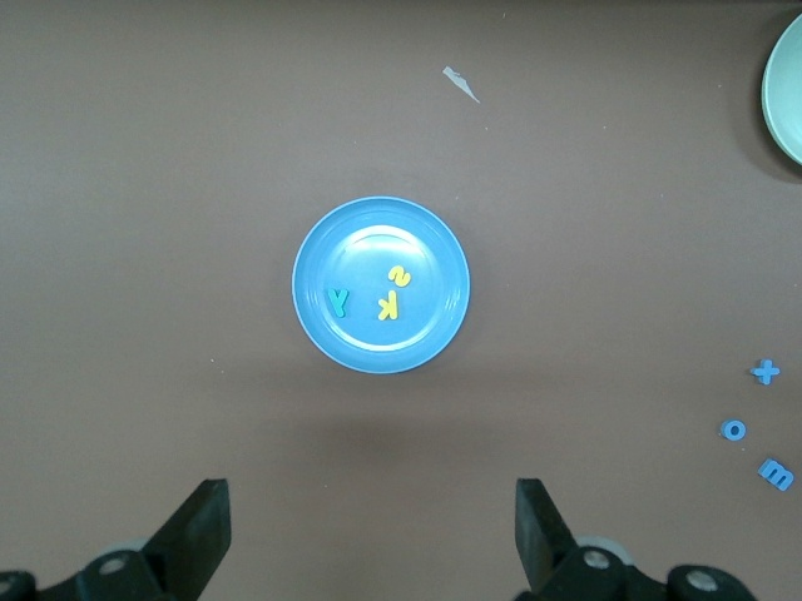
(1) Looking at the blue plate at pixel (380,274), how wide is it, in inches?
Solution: 7.8 in.
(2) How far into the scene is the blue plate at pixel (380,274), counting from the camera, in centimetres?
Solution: 55.7 cm.
